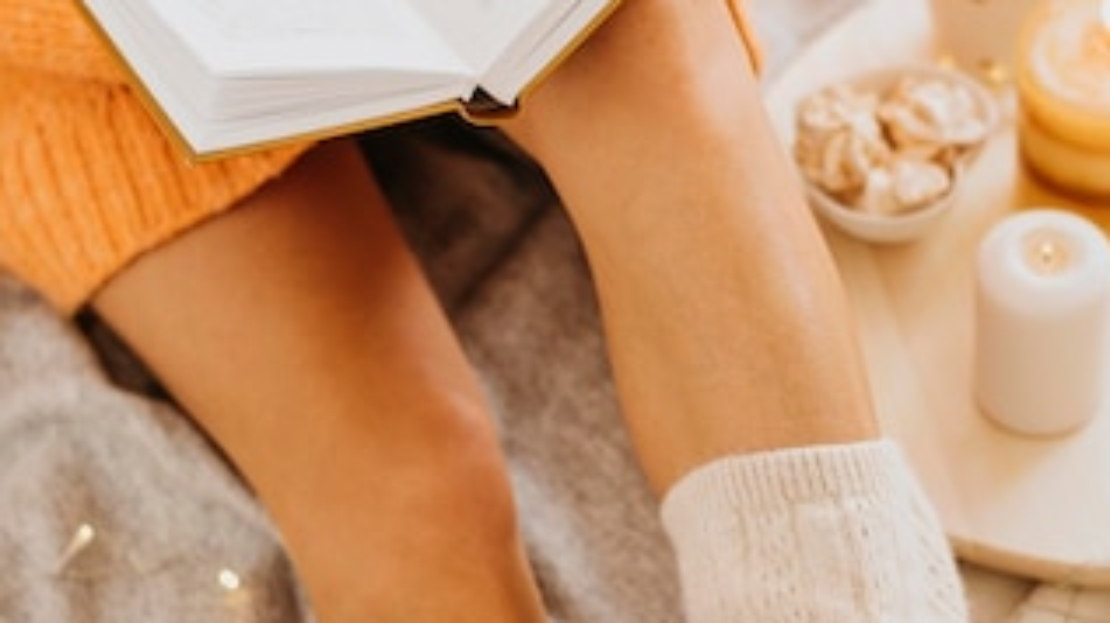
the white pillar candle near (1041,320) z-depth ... 1.5 m
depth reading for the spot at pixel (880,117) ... 1.6 m
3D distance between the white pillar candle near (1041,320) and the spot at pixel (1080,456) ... 0.1 m
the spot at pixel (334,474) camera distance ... 1.5 m
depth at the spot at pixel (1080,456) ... 1.6 m
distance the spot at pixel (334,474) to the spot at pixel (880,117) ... 0.3 m
